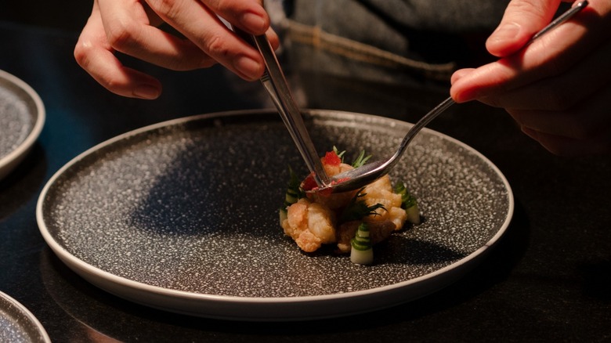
Can I get the width of the metal tweezer located at [287, 105], in mm?
roughly 10 mm
